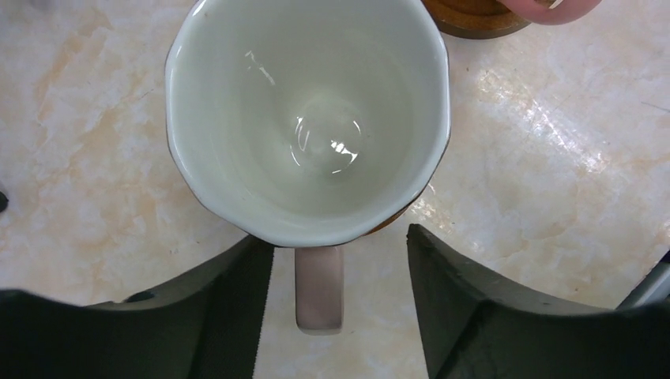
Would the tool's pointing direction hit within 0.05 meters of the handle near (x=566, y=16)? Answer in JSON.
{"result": false}
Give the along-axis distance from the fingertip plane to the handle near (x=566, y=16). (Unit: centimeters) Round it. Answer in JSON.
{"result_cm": 6}
